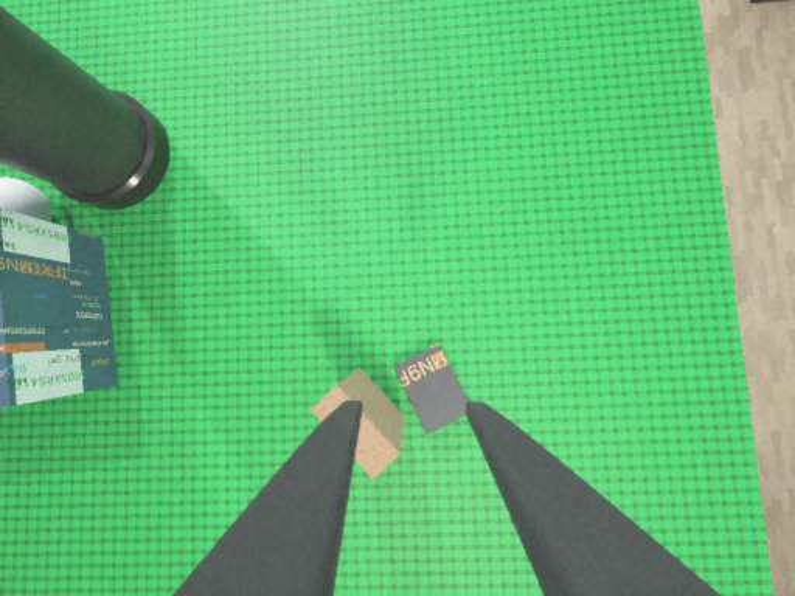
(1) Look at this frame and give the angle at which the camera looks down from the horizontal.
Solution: 84°
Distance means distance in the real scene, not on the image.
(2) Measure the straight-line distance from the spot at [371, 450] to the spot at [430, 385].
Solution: 7.9 centimetres
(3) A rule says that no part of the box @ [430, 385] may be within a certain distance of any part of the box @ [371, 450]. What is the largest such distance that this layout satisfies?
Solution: 0.9 centimetres
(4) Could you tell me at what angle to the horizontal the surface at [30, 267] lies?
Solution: 90°
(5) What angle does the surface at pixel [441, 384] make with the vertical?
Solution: 90°
